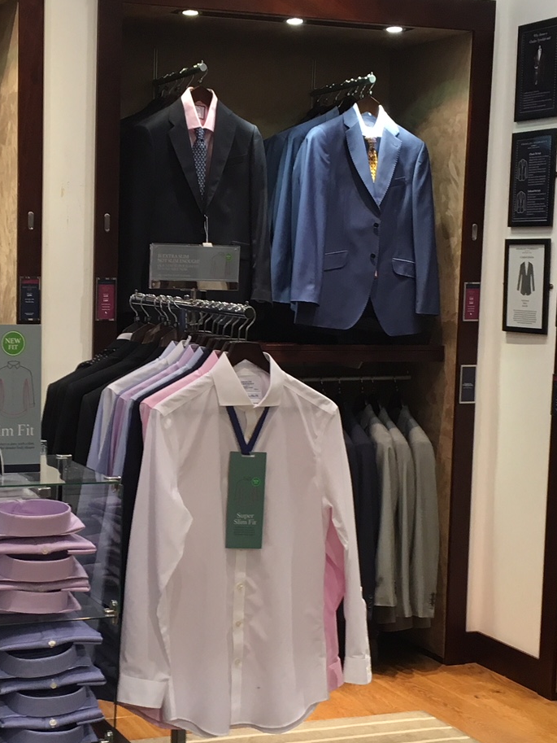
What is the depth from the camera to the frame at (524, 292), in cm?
487.8
